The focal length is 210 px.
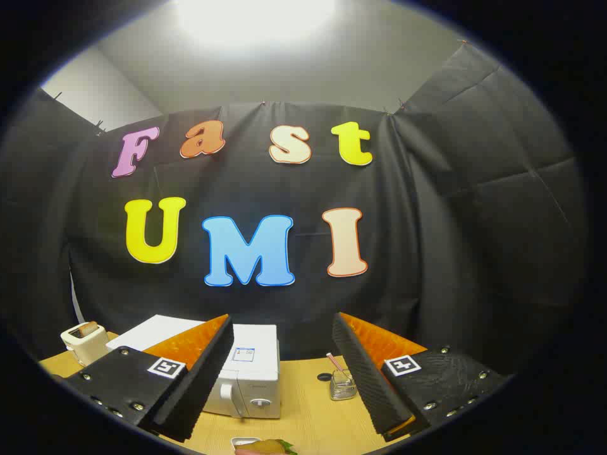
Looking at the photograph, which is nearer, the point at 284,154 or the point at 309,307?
the point at 309,307

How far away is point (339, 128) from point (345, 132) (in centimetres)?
3.8

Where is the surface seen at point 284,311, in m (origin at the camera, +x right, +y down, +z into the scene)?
(-0.064, 0.357, 0.705)

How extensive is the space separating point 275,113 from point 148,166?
27.06 inches

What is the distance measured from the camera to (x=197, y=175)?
764 millimetres

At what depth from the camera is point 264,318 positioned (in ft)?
2.27

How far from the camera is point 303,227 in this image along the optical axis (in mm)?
775

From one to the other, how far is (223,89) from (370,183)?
4.713 ft

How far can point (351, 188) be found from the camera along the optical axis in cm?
83.3

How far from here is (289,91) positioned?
4.071 ft

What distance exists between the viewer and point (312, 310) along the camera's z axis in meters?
0.72

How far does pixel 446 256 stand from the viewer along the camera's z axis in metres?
0.61

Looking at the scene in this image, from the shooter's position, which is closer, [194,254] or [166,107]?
[194,254]

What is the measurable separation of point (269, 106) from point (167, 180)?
654 millimetres

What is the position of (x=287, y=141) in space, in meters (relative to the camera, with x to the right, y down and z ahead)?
(-0.064, -0.440, 0.845)

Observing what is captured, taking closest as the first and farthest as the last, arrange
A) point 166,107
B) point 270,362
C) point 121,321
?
1. point 270,362
2. point 121,321
3. point 166,107

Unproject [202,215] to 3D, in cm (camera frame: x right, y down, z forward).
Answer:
(-38.9, -5.8, 73.6)

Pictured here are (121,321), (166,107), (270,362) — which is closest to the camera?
(270,362)

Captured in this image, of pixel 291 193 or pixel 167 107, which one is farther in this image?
pixel 167 107

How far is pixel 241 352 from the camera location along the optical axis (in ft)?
1.20

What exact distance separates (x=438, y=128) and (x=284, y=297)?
3.393 feet

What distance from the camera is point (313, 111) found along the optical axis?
35.76 inches

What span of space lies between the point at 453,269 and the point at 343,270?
1.381 ft
